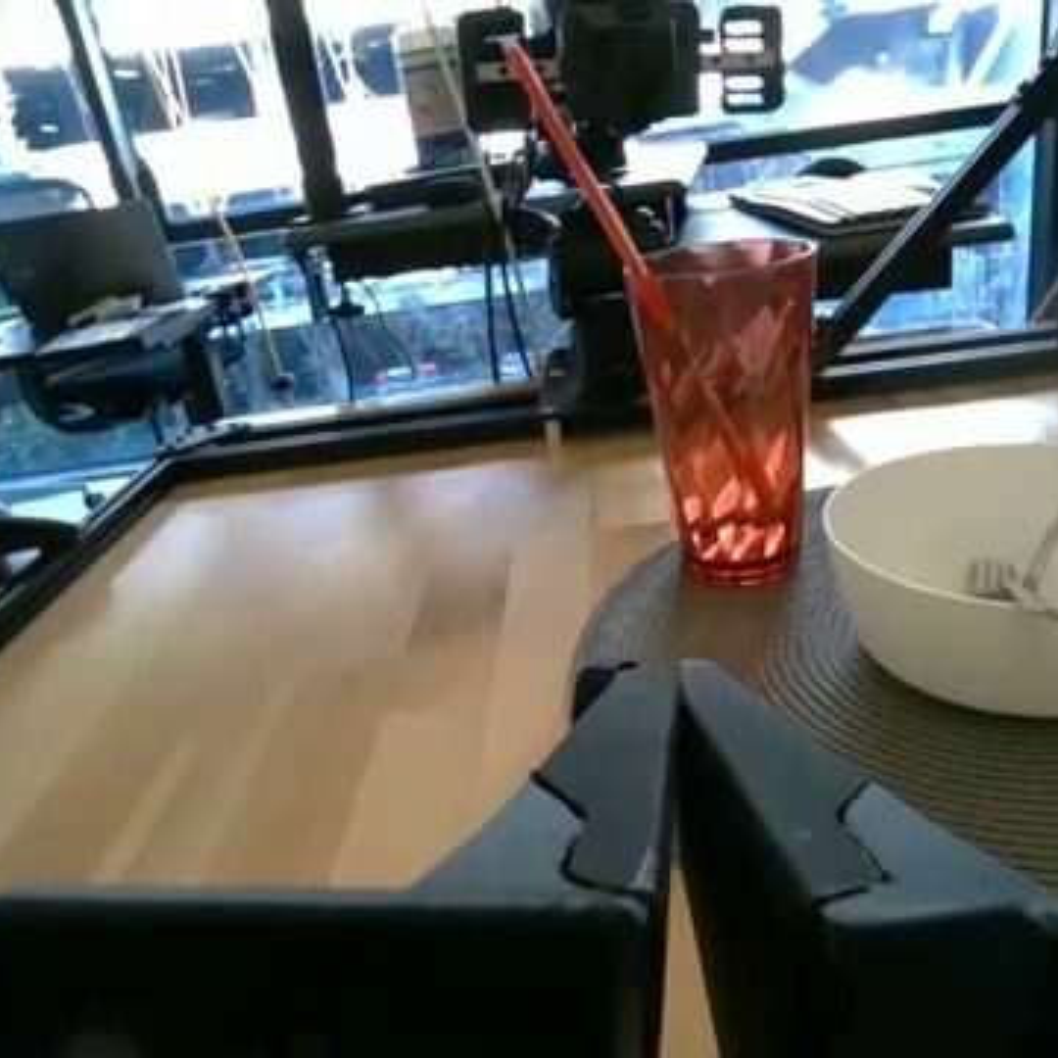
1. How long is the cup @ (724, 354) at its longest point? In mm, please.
It comes to about 170 millimetres.
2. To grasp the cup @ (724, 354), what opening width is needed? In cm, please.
Around 7.3 centimetres, I'd say.
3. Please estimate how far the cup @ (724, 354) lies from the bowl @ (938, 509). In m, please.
Around 0.118 metres, point to point.
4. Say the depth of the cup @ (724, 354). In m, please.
The depth is 0.429 metres.
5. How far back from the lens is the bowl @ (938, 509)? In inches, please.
16.7 inches, roughly.
